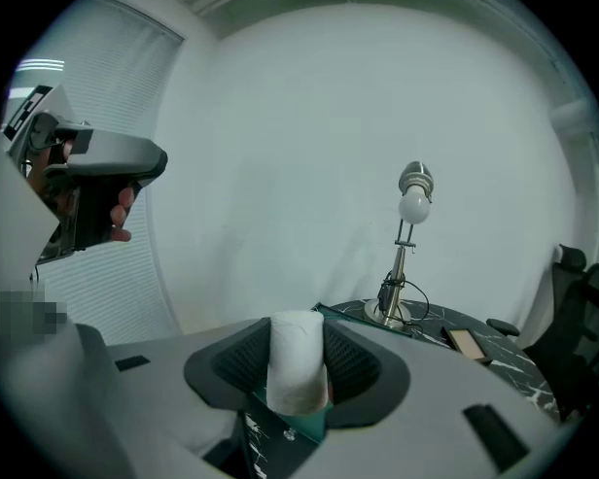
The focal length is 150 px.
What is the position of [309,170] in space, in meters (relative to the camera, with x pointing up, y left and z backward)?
(0.304, -0.045, -0.611)

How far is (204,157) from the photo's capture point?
734 mm

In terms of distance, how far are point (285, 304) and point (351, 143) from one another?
33.63 inches

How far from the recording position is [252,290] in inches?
31.98

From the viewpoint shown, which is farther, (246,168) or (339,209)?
(246,168)

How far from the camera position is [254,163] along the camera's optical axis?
67.1 centimetres

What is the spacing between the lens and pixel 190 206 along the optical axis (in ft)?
2.47

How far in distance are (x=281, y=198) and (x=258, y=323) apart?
2.074ft

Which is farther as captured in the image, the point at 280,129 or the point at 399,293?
the point at 280,129

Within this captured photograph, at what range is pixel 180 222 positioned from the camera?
70.2 cm

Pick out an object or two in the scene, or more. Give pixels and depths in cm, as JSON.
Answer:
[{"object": "white roll", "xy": [296, 363], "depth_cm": 7.9}]

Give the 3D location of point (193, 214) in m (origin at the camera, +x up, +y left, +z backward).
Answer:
(0.164, 0.681, -0.813)

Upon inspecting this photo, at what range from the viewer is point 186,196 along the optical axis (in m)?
0.72

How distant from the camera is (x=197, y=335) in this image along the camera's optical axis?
6.1 cm

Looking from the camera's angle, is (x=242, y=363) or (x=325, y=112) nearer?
(x=242, y=363)

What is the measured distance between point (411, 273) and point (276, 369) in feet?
2.31

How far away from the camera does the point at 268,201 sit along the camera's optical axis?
68.8 cm

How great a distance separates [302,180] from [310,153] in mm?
128
